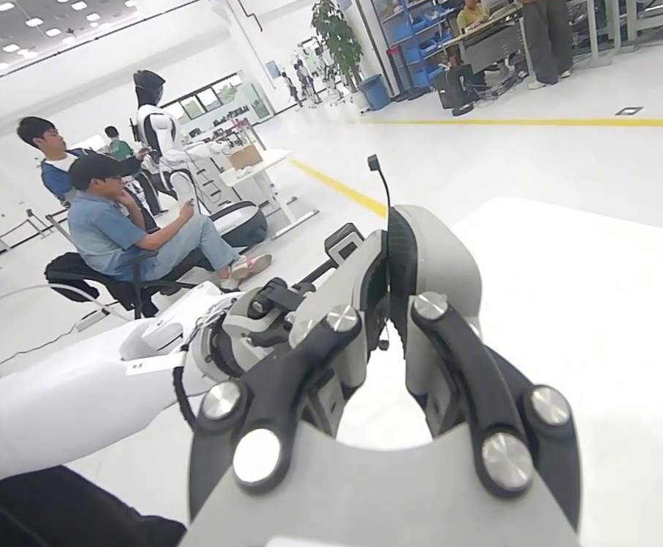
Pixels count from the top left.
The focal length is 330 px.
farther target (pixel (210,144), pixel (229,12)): Pixel (229,12)
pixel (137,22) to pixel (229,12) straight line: 143 cm
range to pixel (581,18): 260 cm
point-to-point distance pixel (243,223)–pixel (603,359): 277 cm
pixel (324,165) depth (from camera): 398 cm
